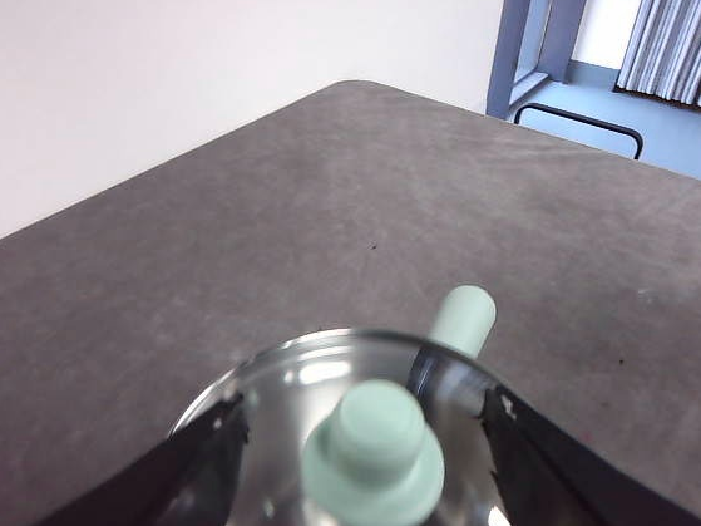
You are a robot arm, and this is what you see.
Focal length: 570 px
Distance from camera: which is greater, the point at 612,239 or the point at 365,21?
the point at 365,21
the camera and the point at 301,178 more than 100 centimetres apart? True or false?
false
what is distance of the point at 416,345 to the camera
approx. 27.0 centimetres
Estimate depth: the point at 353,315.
approx. 49.2 centimetres
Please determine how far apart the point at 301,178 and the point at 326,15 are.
approx. 30.3 centimetres
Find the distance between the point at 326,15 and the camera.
approx. 82.6 centimetres
